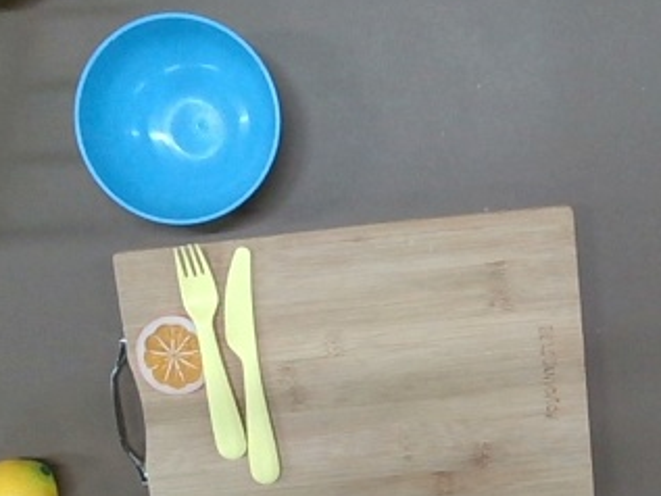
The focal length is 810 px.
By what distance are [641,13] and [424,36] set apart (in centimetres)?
15.3

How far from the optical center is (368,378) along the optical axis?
58.0 centimetres

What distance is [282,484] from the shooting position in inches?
23.26

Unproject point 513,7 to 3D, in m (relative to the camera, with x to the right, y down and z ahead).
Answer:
(0.129, -0.168, 0.571)

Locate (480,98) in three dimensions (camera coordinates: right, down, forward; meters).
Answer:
(0.107, -0.105, 0.576)

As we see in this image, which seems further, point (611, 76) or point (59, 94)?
point (59, 94)

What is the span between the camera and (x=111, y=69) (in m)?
0.558

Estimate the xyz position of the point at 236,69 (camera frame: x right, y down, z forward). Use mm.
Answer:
(-62, -119, 562)

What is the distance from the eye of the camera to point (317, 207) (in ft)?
1.942

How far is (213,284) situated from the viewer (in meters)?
0.583

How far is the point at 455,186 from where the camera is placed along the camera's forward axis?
58.1 centimetres

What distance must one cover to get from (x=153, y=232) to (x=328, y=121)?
0.151 metres

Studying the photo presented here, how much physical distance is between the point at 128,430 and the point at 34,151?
0.215 metres

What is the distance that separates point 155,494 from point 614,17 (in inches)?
18.85

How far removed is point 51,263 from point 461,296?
0.302m

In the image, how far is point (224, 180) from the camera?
573mm

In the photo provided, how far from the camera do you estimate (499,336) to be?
569 millimetres

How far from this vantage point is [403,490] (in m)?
0.582

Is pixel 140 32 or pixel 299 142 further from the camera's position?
pixel 299 142

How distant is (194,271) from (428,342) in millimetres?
174
